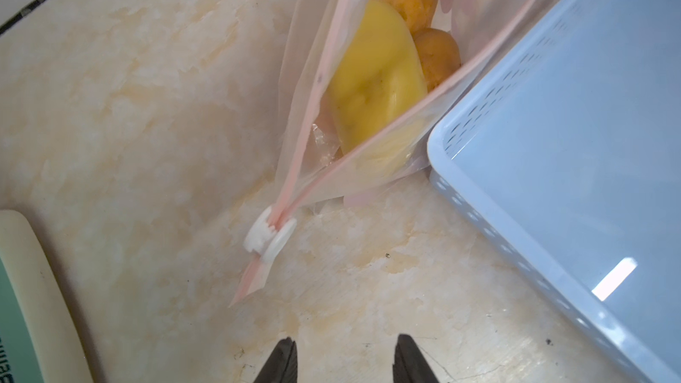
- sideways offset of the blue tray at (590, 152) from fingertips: right: 19 cm
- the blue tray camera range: 22 cm
